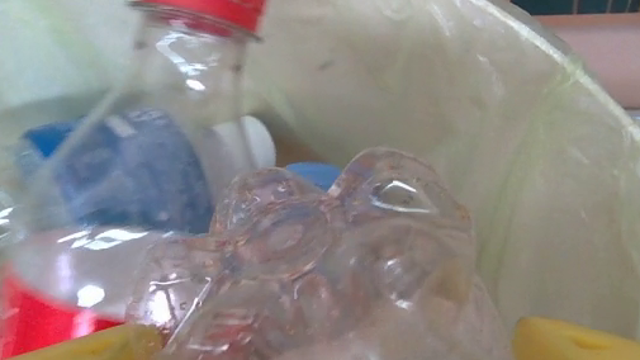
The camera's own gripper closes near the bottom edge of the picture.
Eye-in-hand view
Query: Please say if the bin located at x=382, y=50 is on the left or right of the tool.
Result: Right
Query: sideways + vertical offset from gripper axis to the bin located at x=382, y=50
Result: Right 1.5 centimetres, then up 3.3 centimetres
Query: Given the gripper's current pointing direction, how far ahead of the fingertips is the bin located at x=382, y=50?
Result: Around 9.0 centimetres
